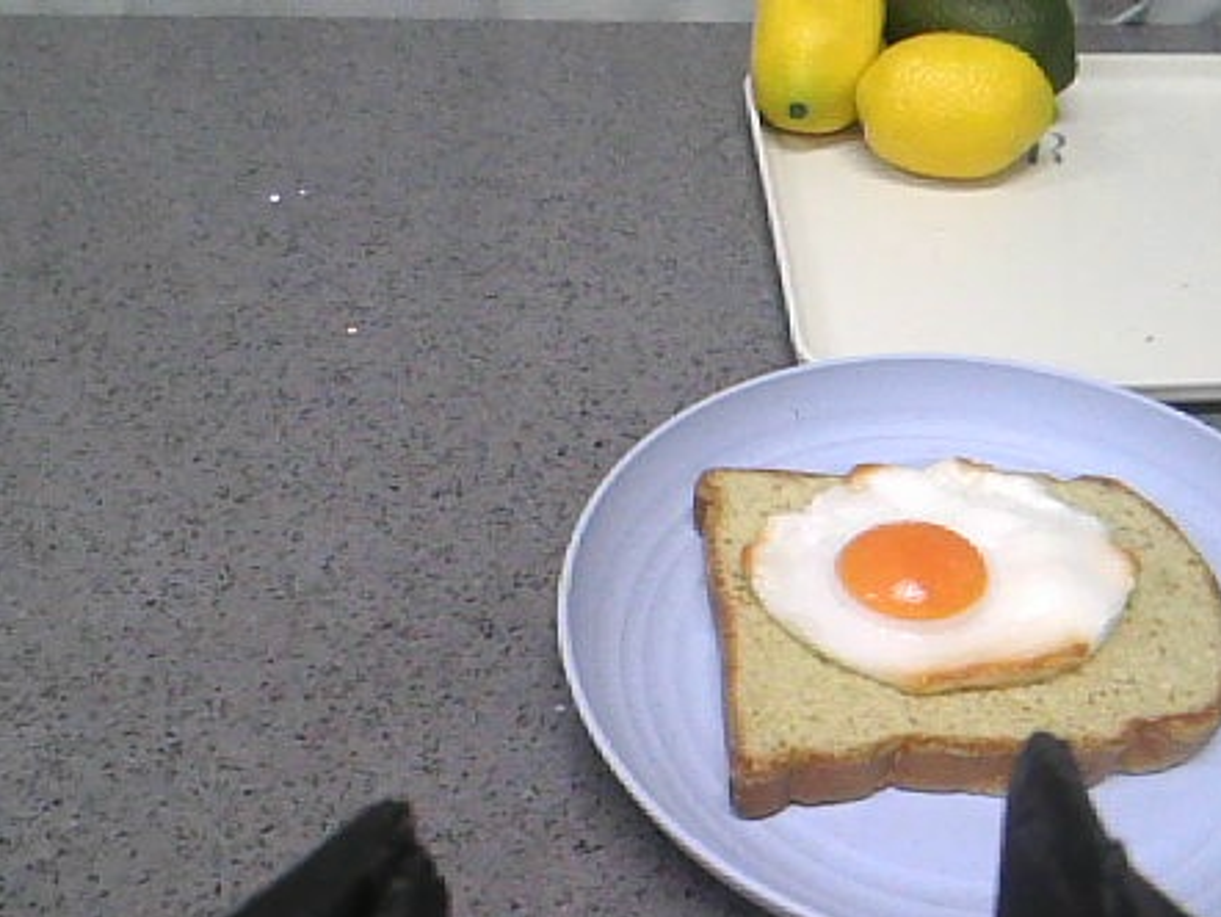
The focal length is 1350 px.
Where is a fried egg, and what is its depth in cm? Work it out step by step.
Position in the image: (940, 578)
Edge pixels: (751, 588), (1134, 563)
Size in the image = √((1134 - 751)² + (588 - 563)²) = 384 px
Physical size ≈ 10.6 cm
Depth = focal length · physical size / size in the image = 1350 · 10.6 / 384 = 37.3 cm
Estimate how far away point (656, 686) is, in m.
0.367
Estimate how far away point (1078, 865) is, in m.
0.104
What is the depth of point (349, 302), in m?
0.511
